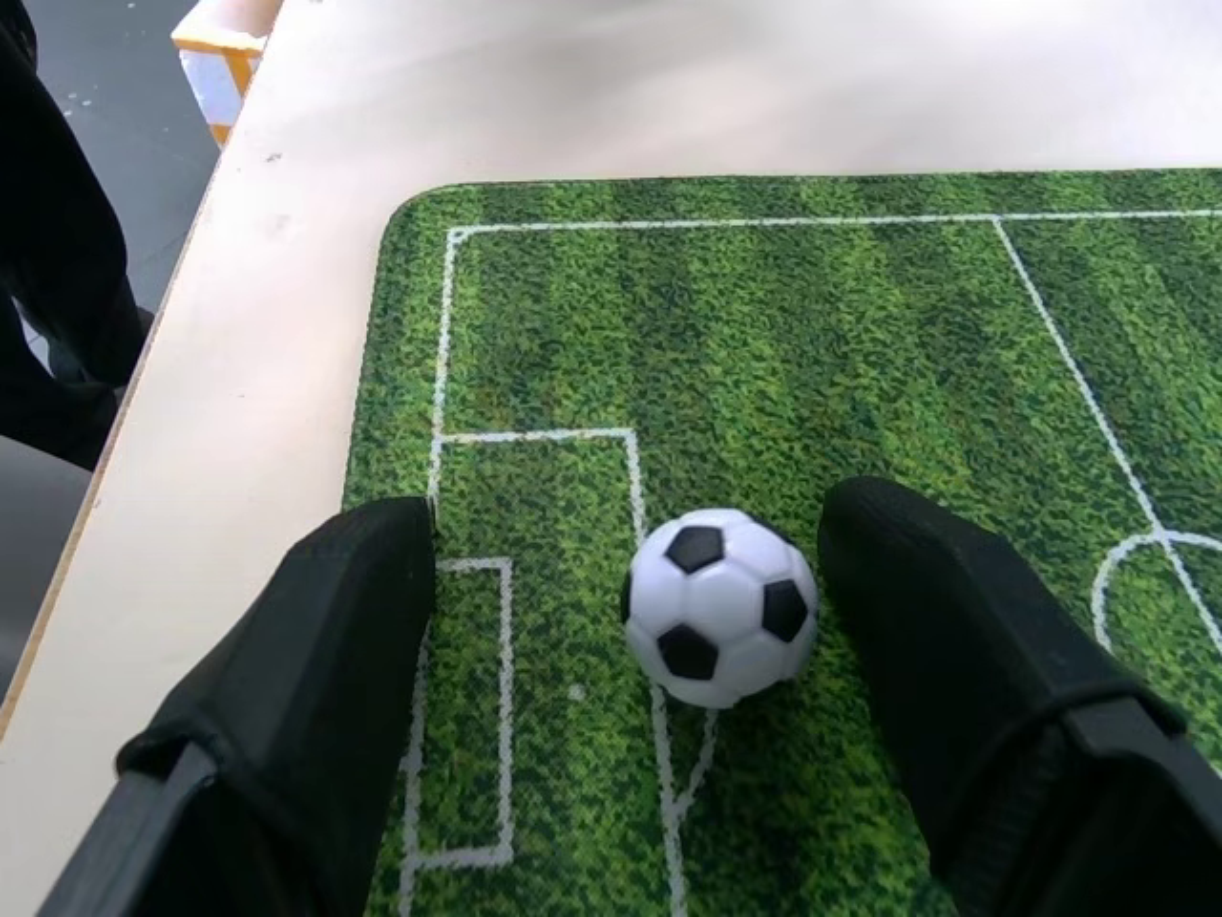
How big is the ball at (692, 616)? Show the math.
Physical size ≈ 2.3 cm
Opposite edges: (628, 646), (807, 564)
Size in the image = sqrt((807 - 628)^2 + (646 - 564)^2) = 197 px
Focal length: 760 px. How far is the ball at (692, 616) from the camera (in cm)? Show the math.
Depth = focal length * physical size / size in the image = 760 * 2.3 / 197 = 8.9 cm
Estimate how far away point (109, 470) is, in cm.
11.2
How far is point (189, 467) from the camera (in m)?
0.116
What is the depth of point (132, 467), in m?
0.114
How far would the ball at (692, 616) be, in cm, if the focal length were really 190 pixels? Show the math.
Depth = focal length * physical size / size in the image = 190 * 2.3 / 197 = 2.2 cm
